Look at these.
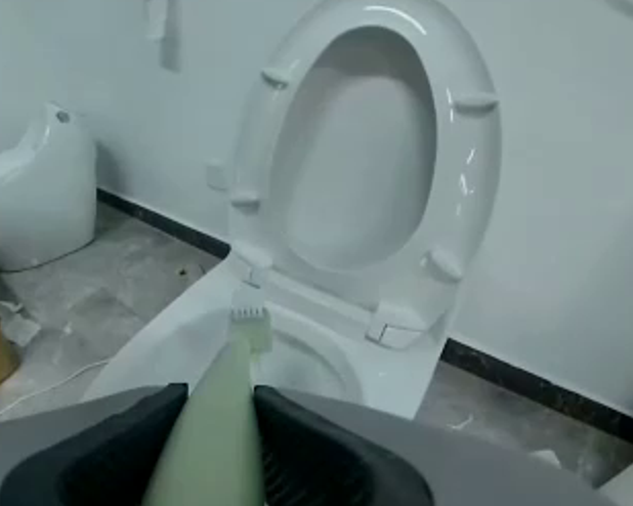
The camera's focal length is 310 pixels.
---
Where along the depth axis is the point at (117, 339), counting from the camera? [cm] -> The camera is 80.1 cm from the point at (117, 339).
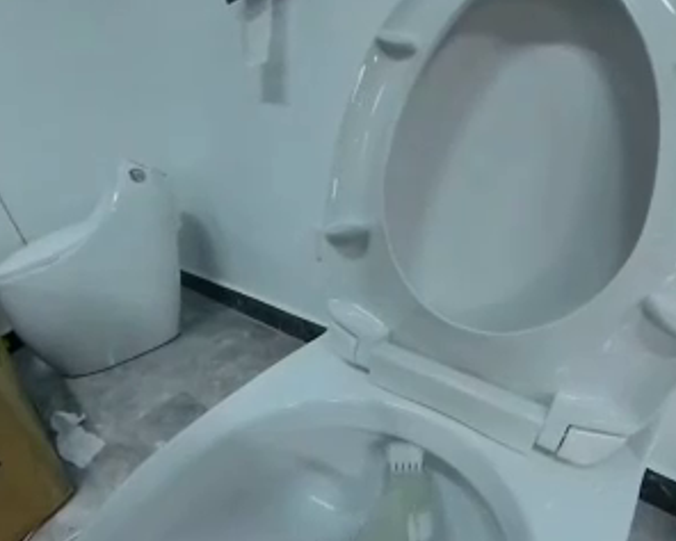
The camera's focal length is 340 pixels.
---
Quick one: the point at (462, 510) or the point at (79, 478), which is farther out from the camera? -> The point at (79, 478), I'd say.
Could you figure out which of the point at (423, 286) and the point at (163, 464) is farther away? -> The farther one is the point at (423, 286).
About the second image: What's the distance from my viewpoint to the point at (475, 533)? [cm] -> It's 26.4 cm away.
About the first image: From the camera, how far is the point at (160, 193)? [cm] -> Close to 117.1 cm.
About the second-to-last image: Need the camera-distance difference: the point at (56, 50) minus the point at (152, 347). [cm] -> That's about 59.6 cm.
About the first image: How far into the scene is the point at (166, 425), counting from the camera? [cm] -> I'd say 8.6 cm.
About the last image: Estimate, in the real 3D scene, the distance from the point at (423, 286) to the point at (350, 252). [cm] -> Approximately 8.2 cm.
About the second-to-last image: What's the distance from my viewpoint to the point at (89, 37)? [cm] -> It's roughly 87.7 cm from the lens.
